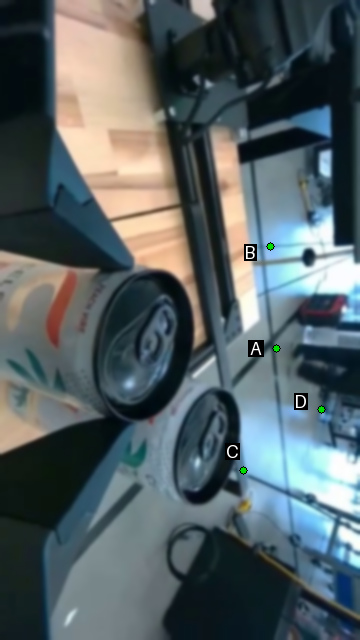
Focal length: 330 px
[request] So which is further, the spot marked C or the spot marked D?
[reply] spot marked D
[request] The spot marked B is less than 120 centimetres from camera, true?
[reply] nope
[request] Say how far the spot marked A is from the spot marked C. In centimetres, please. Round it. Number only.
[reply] 280
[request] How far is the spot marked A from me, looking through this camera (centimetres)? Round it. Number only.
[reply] 290
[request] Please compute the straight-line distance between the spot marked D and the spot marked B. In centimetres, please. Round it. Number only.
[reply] 250
